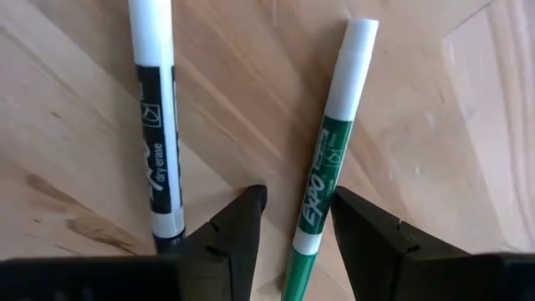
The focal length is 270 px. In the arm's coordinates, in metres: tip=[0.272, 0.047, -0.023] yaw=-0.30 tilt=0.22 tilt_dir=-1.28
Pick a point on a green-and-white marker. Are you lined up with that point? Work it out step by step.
Green-and-white marker: at (361, 32)
Going straight down, the gripper lands at: (298, 197)
Error right in the picture ≈ 0.011 m
Error up in the picture ≈ 0.063 m
Picture right, in the arm's axes = (cos(yaw), sin(yaw)) = (cos(-0.30), sin(-0.30)) = (0.955, -0.296)
Picture up, in the arm's axes = (-sin(yaw), cos(yaw)) = (0.296, 0.955)
Move = error right × picture right + error up × picture up = 0.011 × (0.955, -0.296) + 0.063 × (0.296, 0.955) = (0.029, 0.057) m
Target = tip + move = (0.272, 0.047) + (0.029, 0.057) = (0.301, 0.104) m
Length of the move = √(0.029² + 0.057²) = 0.064 m
Lined up (within 0.02 m)? 0.064 ≥ 0.02, so no
